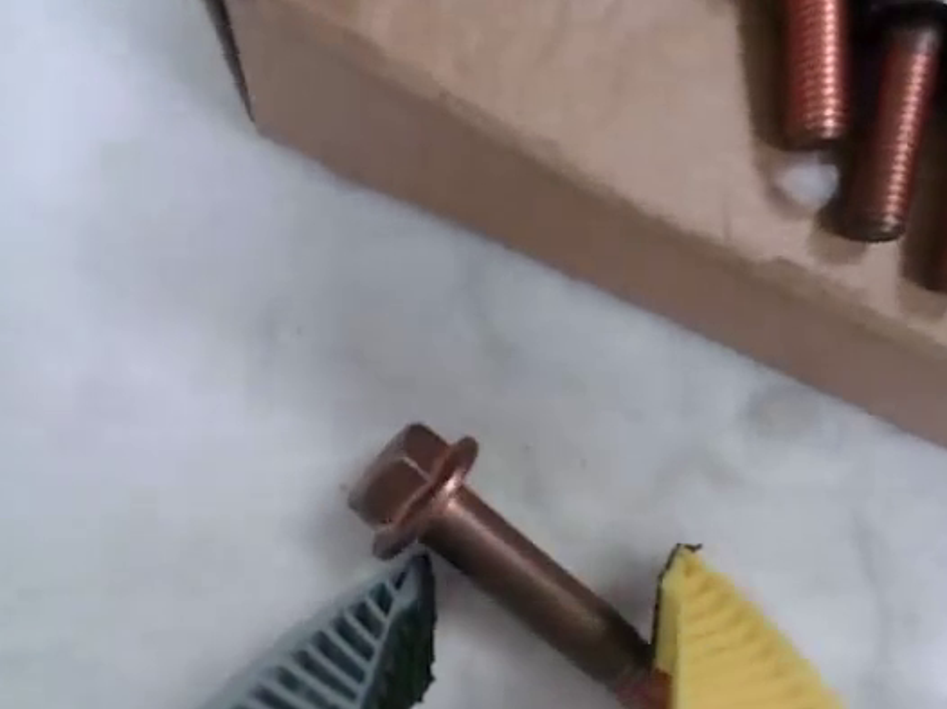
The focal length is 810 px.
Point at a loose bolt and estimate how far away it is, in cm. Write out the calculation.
Location: (503, 555)
Edge pixels: (370, 462), (637, 632)
Size in pixels = sqrt((637 - 370)^2 + (632 - 462)^2) = 317 px
True size: about 5.1 cm
Distance from the camera = focal length * true size / size in pixels = 810 * 5.1 / 317 = 13.0 cm
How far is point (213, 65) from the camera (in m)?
0.129
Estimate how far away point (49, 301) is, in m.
0.120
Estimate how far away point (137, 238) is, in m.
0.123
